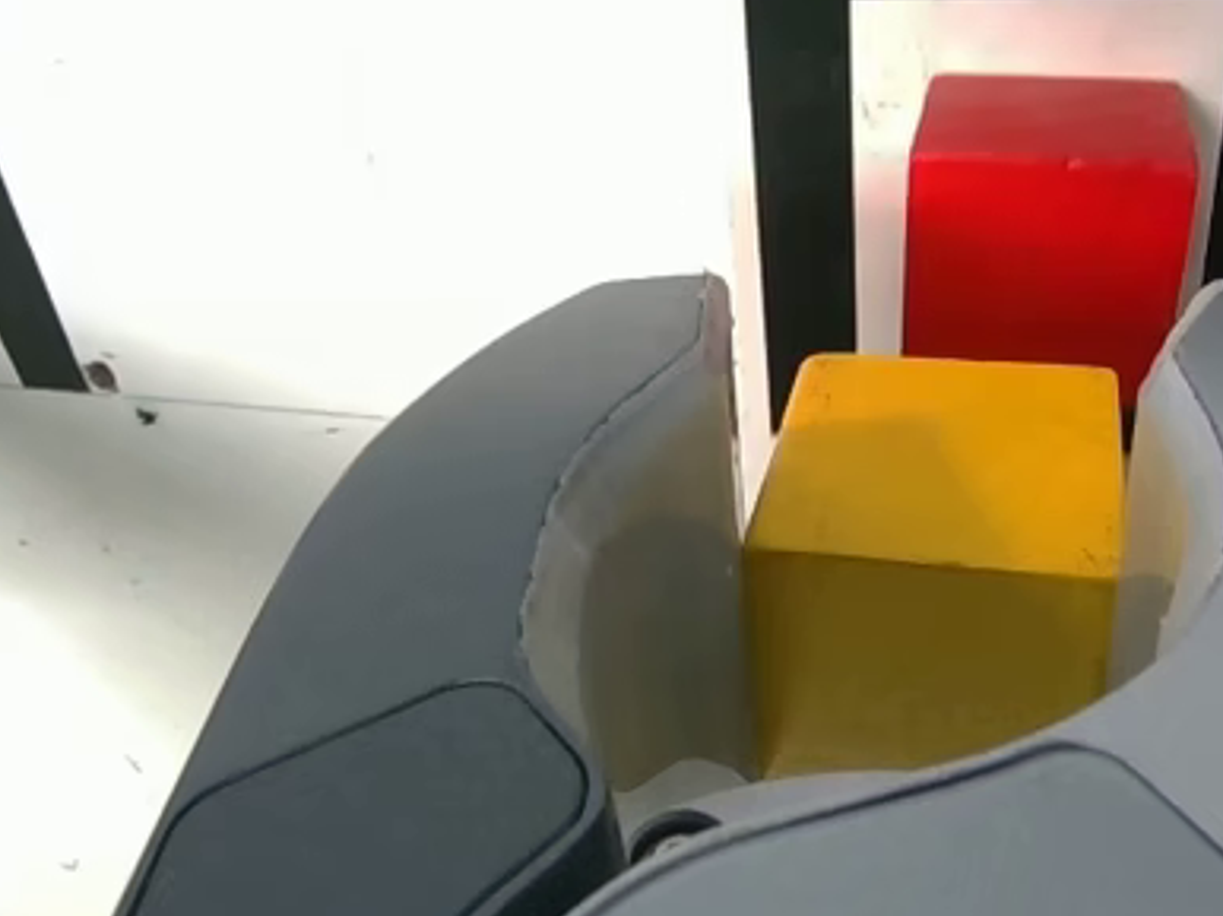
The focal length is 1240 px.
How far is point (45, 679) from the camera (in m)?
0.367
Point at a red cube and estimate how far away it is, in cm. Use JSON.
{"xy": [1053, 185], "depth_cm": 17.3}
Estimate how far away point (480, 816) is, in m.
0.068
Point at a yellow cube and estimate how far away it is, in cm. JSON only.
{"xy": [917, 645], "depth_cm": 12.4}
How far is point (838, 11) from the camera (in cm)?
20.7
